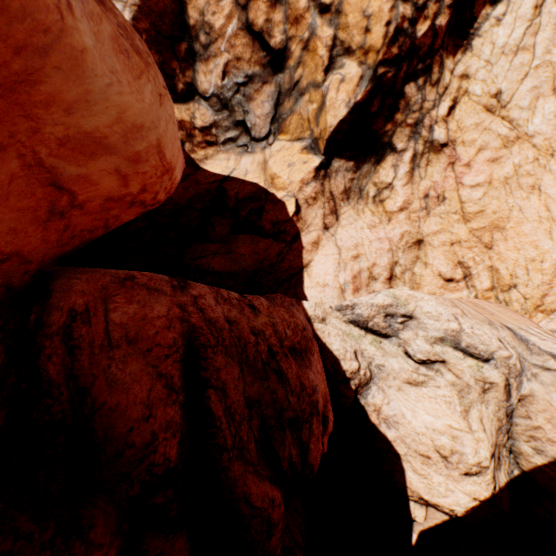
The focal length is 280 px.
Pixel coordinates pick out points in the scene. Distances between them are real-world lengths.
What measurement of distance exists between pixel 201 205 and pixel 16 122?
30.1 feet

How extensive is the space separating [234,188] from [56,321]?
30.1 ft

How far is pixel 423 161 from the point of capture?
12.4 meters

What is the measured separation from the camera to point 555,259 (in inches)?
476

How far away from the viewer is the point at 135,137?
4.76 m

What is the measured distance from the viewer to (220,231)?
38.3 feet

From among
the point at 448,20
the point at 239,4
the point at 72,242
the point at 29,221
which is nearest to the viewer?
the point at 29,221

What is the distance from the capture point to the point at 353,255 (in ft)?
37.8

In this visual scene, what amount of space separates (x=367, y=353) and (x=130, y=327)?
7.47m

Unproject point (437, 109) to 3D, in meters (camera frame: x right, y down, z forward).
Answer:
(6.99, -7.41, 12.19)

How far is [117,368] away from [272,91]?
13.7 metres

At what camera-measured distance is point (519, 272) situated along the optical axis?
40.6ft

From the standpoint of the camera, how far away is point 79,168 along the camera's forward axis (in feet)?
13.9

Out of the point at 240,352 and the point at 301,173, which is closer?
the point at 240,352

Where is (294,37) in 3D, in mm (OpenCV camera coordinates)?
(672, -10038, 11617)

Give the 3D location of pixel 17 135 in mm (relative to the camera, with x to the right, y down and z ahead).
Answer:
(-2976, -1625, 3180)

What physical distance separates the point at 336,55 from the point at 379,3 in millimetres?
2000

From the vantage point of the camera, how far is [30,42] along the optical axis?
2.66 m

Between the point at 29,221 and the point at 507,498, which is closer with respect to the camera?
the point at 29,221

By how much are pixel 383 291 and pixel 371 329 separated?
139 cm

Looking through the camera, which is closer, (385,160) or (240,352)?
(240,352)

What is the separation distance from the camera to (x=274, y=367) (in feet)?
19.4

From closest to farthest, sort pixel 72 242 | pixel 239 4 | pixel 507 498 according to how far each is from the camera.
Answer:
pixel 72 242 < pixel 507 498 < pixel 239 4
